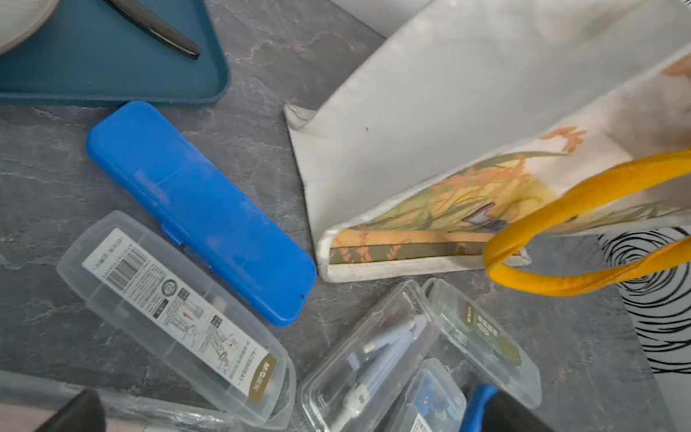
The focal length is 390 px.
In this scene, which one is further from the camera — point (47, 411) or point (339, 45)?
point (339, 45)

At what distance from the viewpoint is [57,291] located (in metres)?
0.178

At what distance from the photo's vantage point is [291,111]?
32.8cm

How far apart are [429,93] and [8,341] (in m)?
0.259

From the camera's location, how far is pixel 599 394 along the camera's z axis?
1.609 feet

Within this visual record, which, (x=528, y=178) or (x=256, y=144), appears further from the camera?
(x=256, y=144)

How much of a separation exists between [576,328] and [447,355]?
0.253 m

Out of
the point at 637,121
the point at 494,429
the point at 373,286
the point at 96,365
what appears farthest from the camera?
the point at 373,286

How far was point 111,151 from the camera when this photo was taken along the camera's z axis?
0.665 ft

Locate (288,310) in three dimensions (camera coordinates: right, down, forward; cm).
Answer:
(-3.7, 5.4, 24.5)

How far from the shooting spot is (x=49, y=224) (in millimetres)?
185

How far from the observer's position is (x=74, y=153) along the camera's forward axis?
0.204 m

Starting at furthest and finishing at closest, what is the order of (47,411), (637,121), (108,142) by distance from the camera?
1. (637,121)
2. (108,142)
3. (47,411)

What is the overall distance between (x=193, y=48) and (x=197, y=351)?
0.205 meters

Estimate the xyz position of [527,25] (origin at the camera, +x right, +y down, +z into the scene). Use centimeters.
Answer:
(9.7, -9.8, 22.1)

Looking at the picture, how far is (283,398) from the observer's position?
0.226 m

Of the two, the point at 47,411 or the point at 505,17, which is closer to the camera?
the point at 47,411

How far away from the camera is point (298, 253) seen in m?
0.264

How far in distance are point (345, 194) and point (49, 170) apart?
7.66 inches

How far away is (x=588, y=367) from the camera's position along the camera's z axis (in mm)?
501

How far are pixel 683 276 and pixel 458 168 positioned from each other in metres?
0.613

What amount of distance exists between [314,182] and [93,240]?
6.63 inches

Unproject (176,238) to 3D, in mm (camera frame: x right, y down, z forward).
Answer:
(-100, 12, 220)
